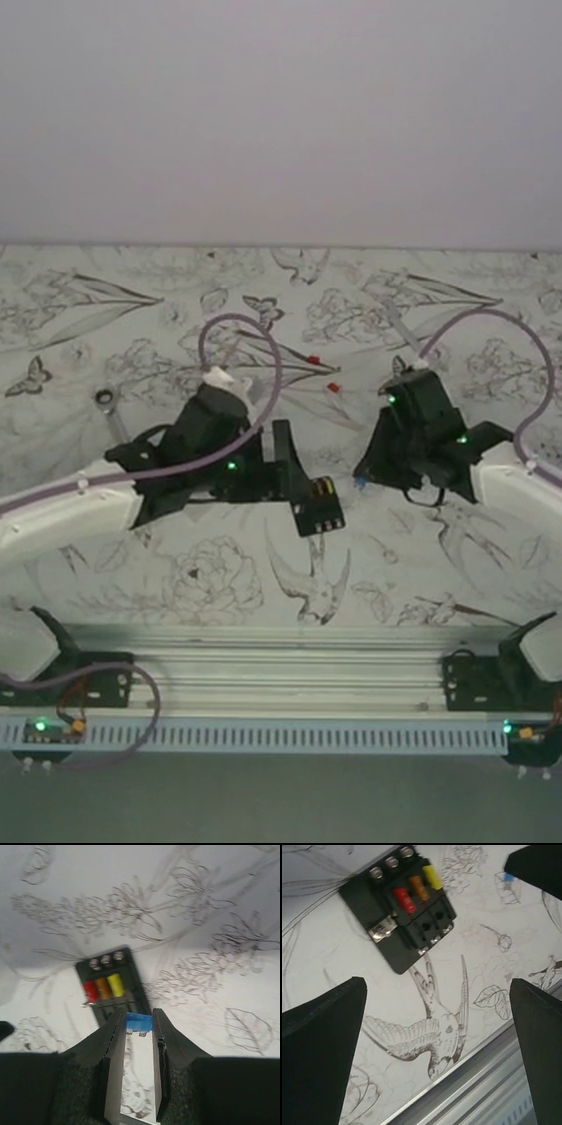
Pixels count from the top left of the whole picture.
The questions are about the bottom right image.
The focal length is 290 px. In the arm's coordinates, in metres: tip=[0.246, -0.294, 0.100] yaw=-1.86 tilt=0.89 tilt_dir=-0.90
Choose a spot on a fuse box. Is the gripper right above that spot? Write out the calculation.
Fuse box: pixel (399, 911)
Going straight down, the gripper lands at: (361, 953)
Gap right in the picture ≈ 0.023 m
Gap up in the picture ≈ 0.033 m
Picture right, in the arm's axes = (cos(yaw), sin(yaw)) = (cos(-1.86), sin(-1.86)) = (-0.285, -0.958)
Picture up, in the arm's axes = (-sin(yaw), cos(yaw)) = (0.958, -0.285)
Move = gap right × picture right + gap up × picture up = 0.023 × (-0.285, -0.958) + 0.033 × (0.958, -0.285) = (0.025, -0.031) m
Target = tip + move = (0.246, -0.294) + (0.025, -0.031) = (0.271, -0.325) m
Distance to move = √(0.025² + (-0.031)²) = 0.040 m
Lined up (within 0.02 m)? 0.040 ≥ 0.02, so no
